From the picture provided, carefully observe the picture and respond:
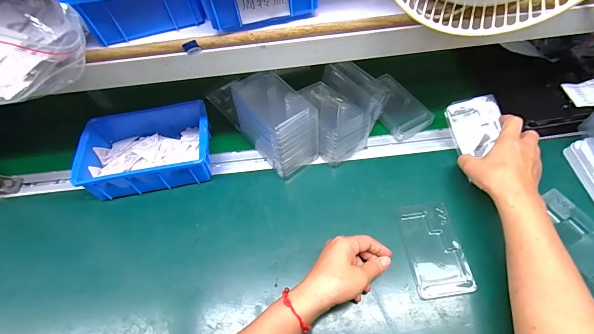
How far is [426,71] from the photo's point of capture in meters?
0.615

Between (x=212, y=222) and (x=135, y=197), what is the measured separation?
0.140 m

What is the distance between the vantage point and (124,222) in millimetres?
502

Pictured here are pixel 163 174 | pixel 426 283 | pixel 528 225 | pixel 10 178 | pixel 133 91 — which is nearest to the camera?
pixel 528 225

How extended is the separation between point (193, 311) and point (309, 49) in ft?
1.233

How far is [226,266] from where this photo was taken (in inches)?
17.93

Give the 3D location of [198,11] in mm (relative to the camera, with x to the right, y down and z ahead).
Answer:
(-110, -174, 357)

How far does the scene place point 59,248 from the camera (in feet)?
1.629

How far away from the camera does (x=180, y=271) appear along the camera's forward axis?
45.8 centimetres

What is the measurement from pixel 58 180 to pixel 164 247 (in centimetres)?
25.4

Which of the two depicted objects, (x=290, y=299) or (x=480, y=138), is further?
(x=480, y=138)

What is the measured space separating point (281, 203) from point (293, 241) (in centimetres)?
6.2

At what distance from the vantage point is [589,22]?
0.383m

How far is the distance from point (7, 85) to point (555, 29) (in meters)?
0.628

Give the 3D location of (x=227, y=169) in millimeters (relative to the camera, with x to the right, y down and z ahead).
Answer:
(-120, 4, 547)

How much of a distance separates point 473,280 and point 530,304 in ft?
0.276

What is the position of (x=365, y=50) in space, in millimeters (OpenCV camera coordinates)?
(84, -143, 390)

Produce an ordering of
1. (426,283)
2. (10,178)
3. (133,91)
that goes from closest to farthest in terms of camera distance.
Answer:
1. (426,283)
2. (10,178)
3. (133,91)

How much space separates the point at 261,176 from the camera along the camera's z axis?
1.715 ft

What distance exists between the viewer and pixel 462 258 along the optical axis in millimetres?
434

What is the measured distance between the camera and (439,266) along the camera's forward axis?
17.09 inches

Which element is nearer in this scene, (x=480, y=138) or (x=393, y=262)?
(x=393, y=262)
